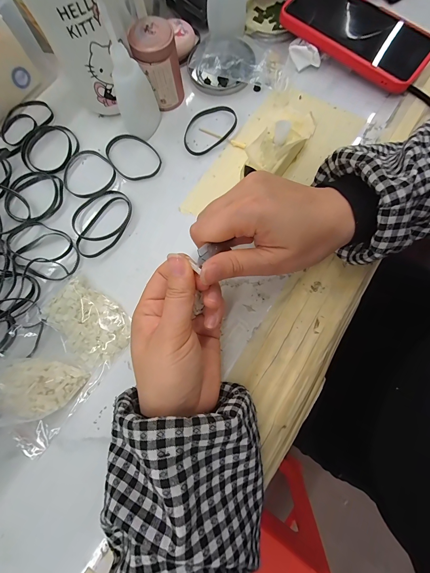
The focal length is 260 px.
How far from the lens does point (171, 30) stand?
0.250 meters

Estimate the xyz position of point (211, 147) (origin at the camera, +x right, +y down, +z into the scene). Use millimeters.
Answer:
(-3, -157, 290)

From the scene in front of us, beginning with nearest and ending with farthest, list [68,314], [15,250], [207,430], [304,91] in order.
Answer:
1. [207,430]
2. [68,314]
3. [15,250]
4. [304,91]

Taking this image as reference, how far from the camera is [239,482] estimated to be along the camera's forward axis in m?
0.173

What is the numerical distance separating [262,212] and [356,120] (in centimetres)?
22.2

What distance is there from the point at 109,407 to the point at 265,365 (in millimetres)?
146

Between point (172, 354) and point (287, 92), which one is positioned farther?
point (287, 92)

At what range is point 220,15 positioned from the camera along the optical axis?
0.300m

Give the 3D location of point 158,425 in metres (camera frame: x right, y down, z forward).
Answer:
(-0.032, 0.079, 0.146)

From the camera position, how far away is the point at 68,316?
244 mm

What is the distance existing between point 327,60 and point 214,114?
0.487 feet

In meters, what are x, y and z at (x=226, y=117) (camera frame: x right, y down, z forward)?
(0.013, -0.196, 0.298)

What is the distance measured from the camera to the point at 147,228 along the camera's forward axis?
27.2cm

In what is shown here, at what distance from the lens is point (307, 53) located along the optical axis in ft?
0.971

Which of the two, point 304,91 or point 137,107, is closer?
point 137,107

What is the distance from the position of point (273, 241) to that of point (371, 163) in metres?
0.088

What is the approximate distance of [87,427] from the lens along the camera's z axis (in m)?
0.230

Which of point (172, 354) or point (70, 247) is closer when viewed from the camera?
point (172, 354)

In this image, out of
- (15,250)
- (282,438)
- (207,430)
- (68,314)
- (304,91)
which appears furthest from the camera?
(304,91)

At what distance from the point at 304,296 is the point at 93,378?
21.2 cm

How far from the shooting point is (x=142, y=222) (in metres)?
0.273

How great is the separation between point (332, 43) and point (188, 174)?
214 millimetres

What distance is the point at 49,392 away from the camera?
219 mm
